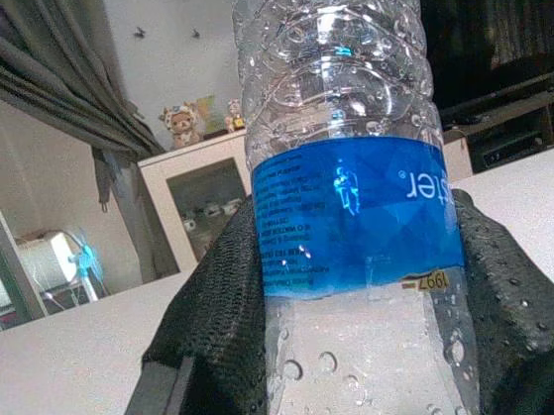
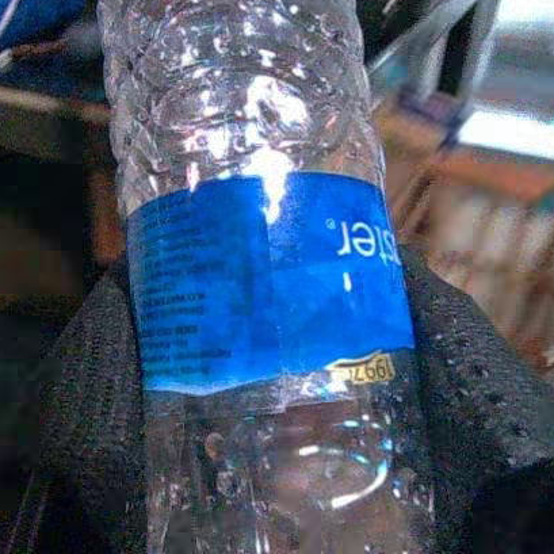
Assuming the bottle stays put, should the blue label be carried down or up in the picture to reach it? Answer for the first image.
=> Down
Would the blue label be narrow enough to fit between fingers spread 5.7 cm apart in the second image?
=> Yep
